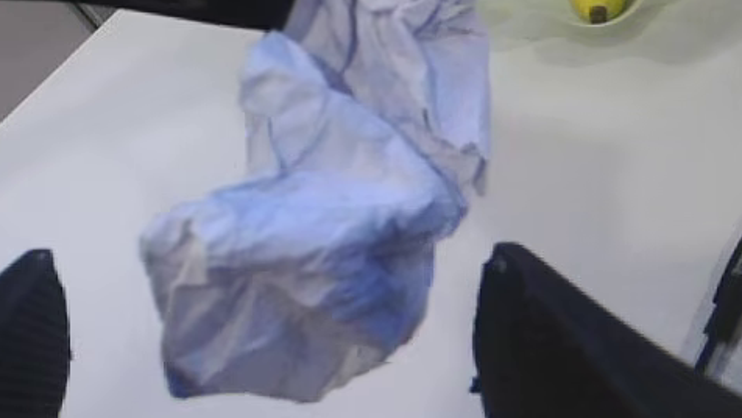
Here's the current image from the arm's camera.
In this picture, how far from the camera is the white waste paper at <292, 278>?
4.0 inches
